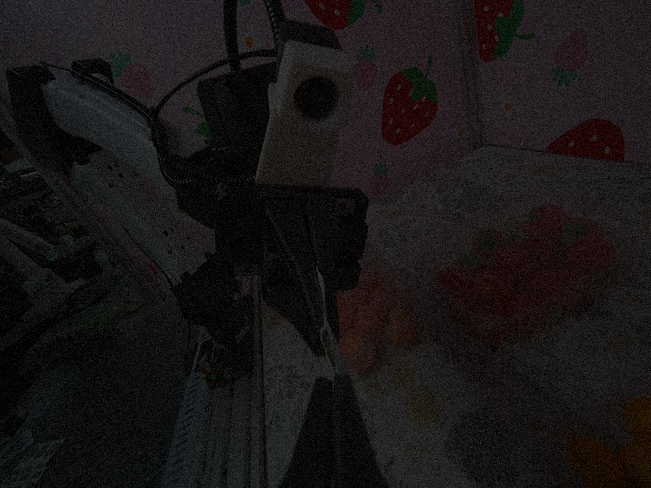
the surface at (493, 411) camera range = 0.27 meters
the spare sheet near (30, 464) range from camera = 0.46 meters
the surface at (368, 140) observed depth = 0.76 meters
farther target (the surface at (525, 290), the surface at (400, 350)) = The surface at (400, 350)
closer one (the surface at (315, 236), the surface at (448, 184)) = The surface at (315, 236)
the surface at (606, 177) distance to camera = 0.47 meters
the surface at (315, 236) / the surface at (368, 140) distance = 0.67 meters
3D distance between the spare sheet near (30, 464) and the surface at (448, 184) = 0.95 meters
